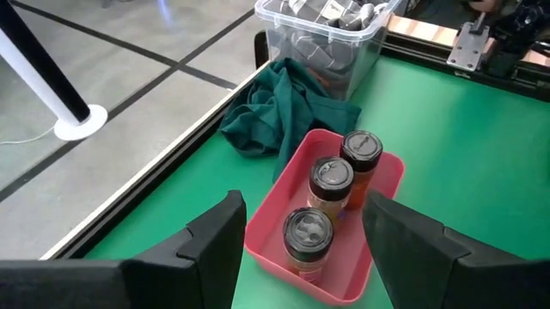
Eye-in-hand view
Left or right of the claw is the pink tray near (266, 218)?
Compared with the jaws, the pink tray near (266, 218) is off to the left.

